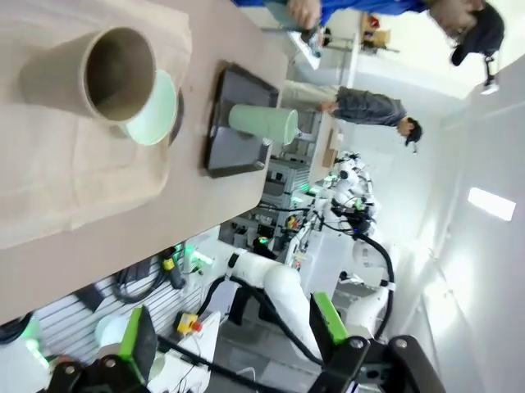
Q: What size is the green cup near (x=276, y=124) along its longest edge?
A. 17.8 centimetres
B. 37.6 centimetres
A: A
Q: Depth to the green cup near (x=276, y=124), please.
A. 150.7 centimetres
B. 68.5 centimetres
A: B
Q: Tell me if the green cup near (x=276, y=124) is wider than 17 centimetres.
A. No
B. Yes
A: A
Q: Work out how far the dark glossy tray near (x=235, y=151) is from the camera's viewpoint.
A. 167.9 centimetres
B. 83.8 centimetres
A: B
